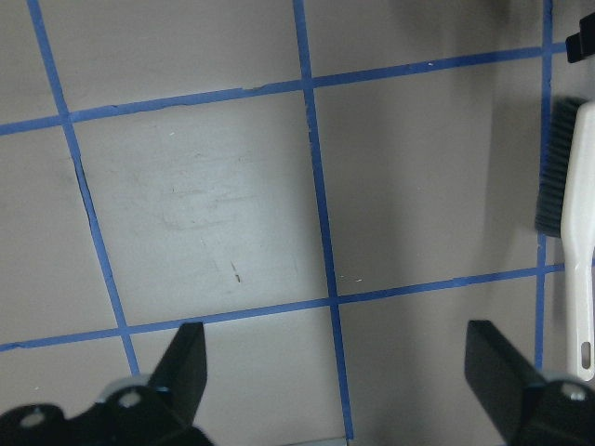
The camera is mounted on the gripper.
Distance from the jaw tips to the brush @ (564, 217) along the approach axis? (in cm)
28 centimeters.
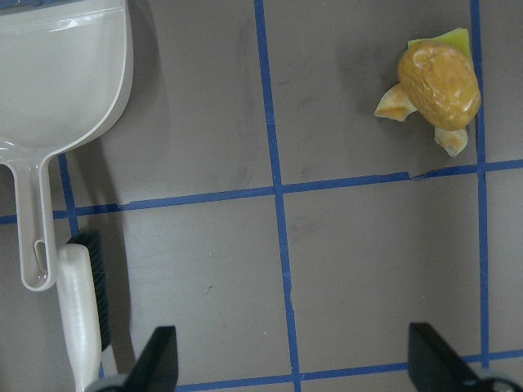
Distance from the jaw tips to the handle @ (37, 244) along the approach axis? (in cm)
20 centimeters.
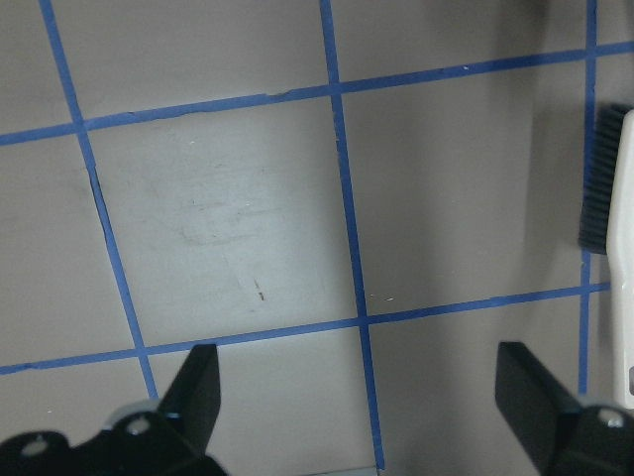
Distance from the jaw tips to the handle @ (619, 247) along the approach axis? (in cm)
27 centimeters.
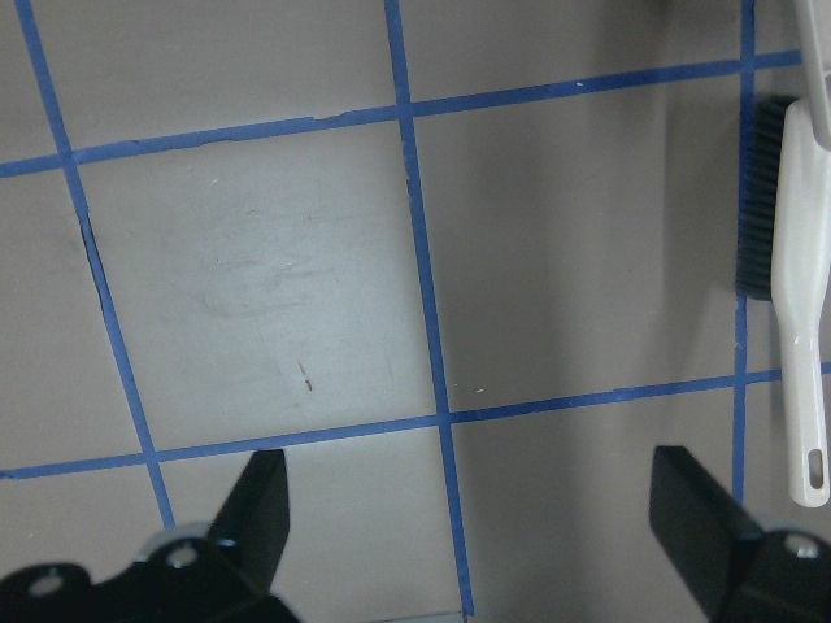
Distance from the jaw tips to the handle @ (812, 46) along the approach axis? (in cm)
23 centimeters.
